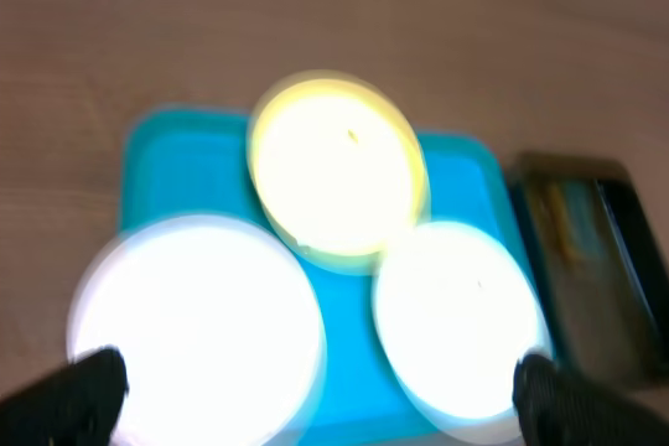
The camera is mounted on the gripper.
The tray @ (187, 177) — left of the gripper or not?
Yes.
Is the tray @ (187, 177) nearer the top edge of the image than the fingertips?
Yes.
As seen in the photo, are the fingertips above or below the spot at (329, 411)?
Above.
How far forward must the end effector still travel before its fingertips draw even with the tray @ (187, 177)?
About 29.7 cm.
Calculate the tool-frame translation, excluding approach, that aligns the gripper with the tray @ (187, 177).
Left by 12.8 cm, down by 5.9 cm.
